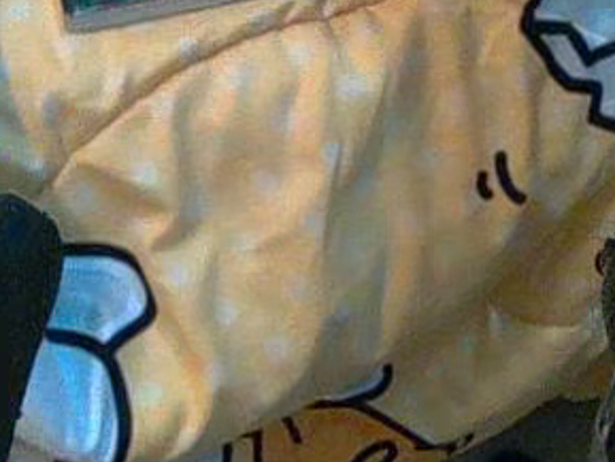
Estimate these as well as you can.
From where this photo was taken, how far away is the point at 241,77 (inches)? 13.4 inches.
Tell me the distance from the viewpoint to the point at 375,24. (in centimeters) 35.3 centimeters.
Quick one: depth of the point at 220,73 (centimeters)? 33.7 centimeters.
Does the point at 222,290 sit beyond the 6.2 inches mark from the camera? Yes.
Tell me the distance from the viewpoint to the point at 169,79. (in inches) 13.2 inches.
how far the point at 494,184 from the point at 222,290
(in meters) 0.130 meters.
